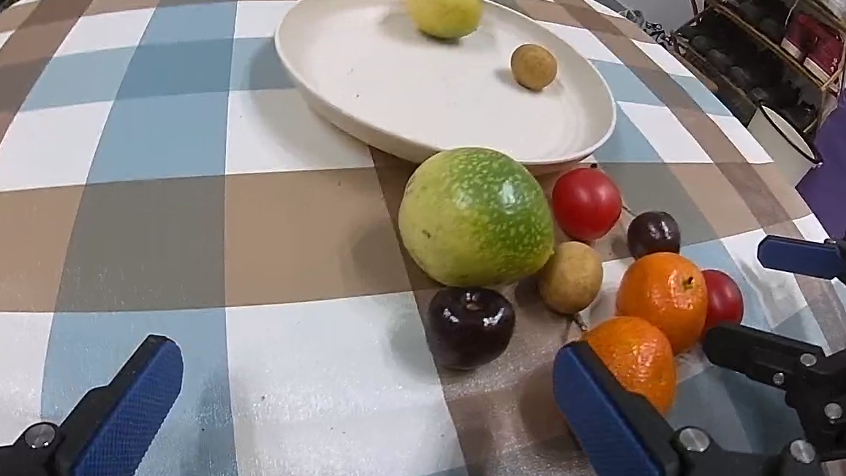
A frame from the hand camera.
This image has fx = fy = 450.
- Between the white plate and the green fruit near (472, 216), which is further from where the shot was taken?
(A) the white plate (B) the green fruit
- A
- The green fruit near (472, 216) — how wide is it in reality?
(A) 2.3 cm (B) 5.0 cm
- B
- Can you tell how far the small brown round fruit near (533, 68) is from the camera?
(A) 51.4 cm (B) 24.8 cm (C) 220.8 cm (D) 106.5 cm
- B
